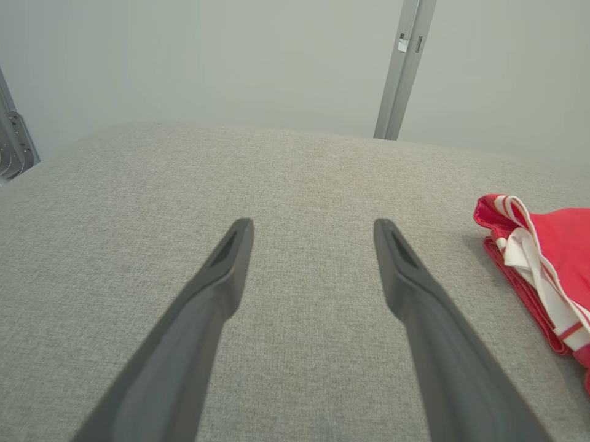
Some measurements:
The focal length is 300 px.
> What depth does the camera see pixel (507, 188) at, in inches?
approx. 14.0 inches
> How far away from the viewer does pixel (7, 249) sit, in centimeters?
approx. 23.9 centimeters
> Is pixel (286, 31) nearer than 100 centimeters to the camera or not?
yes
